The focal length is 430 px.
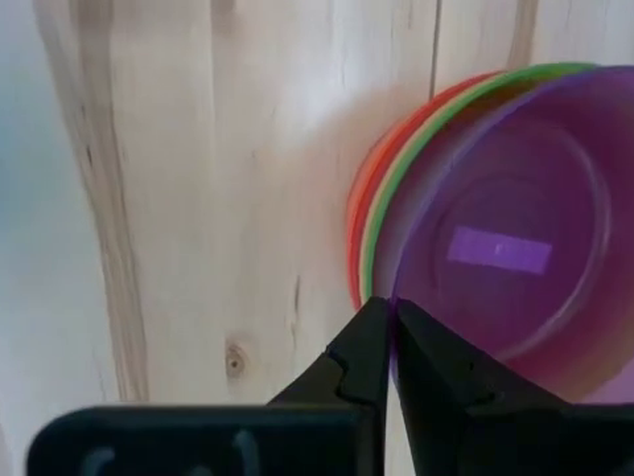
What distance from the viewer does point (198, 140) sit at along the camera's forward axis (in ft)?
0.690

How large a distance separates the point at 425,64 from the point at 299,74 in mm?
63

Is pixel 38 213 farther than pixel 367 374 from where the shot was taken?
Yes

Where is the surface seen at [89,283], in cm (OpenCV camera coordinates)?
(-10.9, 2.2, 21.5)

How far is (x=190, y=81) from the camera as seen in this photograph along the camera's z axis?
0.674 feet

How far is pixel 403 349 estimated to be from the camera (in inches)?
3.40

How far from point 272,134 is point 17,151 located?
4.49 inches

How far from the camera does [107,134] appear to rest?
0.681 feet

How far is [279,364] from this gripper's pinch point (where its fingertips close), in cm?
13.8

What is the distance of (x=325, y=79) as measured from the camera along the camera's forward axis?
20.8cm

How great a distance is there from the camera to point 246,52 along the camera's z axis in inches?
8.05

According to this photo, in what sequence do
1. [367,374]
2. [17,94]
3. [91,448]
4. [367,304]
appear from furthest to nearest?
[17,94] → [367,304] → [367,374] → [91,448]

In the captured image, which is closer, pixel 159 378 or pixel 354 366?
pixel 354 366

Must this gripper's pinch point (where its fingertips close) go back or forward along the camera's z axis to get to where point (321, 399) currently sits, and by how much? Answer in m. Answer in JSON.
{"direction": "back", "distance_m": 0.049}

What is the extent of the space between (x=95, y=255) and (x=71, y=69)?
0.086 m

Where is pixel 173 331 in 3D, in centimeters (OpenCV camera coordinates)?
(-7.2, 4.7, 22.3)

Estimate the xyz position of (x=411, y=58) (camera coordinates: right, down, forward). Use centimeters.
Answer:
(4.7, -8.9, 20.9)

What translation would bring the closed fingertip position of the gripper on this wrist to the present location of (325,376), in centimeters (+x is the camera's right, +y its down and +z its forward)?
(-1.8, 0.1, -4.2)

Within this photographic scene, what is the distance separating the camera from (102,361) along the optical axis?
0.221 meters

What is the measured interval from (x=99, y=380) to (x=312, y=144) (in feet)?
0.522

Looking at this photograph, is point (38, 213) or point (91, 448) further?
point (38, 213)

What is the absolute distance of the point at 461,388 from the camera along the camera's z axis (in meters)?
0.061

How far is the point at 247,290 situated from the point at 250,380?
0.050m

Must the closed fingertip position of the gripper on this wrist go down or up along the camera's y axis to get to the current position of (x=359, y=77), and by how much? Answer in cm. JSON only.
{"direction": "up", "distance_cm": 9.9}

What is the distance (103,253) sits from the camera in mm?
214

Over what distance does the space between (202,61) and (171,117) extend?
0.098 ft

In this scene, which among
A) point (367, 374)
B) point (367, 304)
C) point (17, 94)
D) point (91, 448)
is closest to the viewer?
point (91, 448)
